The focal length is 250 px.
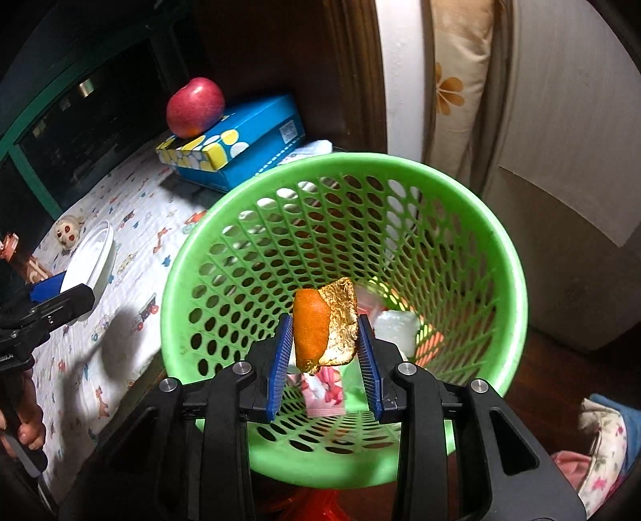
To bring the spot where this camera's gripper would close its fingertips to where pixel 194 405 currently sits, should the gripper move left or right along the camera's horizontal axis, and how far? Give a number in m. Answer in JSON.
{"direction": "left", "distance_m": 0.041}

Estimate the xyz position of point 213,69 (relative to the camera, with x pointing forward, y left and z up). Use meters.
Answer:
(0.343, 0.214, 0.371)

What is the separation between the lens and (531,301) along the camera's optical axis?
0.54 m

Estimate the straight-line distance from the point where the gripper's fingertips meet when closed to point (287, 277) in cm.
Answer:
21.1

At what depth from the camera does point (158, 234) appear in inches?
12.43

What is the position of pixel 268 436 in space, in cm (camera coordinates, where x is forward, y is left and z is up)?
(12.2, 3.4, -11.1)

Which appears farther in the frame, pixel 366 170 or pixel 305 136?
pixel 305 136

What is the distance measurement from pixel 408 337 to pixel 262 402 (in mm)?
281

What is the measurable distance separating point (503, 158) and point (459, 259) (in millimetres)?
341

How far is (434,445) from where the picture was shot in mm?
43

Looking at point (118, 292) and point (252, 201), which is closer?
point (252, 201)

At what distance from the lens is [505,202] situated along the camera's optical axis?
42.2 cm

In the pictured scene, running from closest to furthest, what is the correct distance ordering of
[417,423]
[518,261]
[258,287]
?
1. [417,423]
2. [518,261]
3. [258,287]

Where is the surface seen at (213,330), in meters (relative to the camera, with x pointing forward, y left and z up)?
(0.202, 0.098, -0.065)

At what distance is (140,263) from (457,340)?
408 millimetres

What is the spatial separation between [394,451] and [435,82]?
62.8cm

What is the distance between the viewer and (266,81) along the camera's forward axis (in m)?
0.31

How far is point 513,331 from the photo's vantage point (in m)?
0.11

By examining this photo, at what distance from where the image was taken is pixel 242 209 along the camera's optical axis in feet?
0.76

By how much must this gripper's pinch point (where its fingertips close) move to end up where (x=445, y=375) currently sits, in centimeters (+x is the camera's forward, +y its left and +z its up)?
(4.5, -10.3, -6.2)

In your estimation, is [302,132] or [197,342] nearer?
[197,342]

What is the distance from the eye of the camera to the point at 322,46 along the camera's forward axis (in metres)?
0.22

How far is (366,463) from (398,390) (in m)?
0.06

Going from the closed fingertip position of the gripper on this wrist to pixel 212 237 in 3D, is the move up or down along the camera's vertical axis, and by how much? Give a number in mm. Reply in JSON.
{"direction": "up", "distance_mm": 56}

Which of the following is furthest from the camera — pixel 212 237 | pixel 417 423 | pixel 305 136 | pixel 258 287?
pixel 305 136

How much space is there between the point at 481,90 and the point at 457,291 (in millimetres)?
474

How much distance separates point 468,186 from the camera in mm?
681
